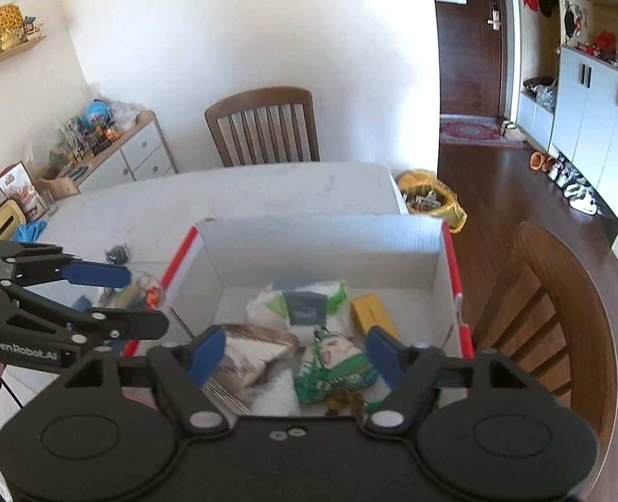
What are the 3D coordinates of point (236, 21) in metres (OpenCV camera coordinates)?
(-0.270, -0.900, 0.931)

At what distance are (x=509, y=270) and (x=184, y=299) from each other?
1.607ft

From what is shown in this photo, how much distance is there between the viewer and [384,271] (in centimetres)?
34.3

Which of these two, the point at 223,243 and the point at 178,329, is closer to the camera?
the point at 178,329

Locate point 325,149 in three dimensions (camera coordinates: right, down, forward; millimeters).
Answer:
(75, -449, 1317)

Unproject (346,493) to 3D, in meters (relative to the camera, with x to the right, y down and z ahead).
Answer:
(0.006, 0.038, 0.037)

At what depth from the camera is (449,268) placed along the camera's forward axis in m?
0.243

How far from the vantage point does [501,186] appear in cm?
170.6

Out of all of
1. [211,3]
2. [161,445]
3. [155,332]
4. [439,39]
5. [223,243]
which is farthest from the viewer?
[439,39]

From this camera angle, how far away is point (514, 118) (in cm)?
218.9

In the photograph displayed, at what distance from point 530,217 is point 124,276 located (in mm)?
1933

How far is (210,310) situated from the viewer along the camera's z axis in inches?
14.33

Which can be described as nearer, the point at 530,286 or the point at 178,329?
the point at 178,329

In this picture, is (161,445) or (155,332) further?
(155,332)

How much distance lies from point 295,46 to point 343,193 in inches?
33.39

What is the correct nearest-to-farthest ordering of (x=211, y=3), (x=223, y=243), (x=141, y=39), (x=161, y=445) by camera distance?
(x=161, y=445) → (x=223, y=243) → (x=211, y=3) → (x=141, y=39)

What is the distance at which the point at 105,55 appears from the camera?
998 millimetres

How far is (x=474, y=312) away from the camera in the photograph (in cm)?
112.8

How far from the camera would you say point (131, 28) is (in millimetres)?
918

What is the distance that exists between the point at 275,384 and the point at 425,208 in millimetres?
1132

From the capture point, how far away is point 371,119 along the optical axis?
119.3 centimetres

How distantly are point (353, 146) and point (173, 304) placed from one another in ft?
3.836

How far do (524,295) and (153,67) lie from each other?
188.8 cm
